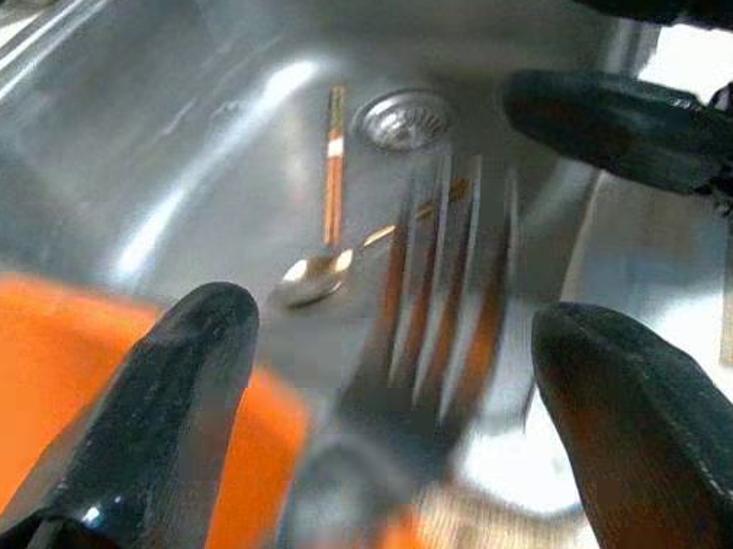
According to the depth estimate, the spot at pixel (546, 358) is 10.0 cm from the camera.
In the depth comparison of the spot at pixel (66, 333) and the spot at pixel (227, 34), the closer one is the spot at pixel (66, 333).
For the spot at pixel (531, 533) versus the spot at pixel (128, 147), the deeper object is the spot at pixel (128, 147).
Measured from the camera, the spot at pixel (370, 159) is 57.1 cm away.
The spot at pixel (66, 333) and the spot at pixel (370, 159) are 44.7 cm apart.
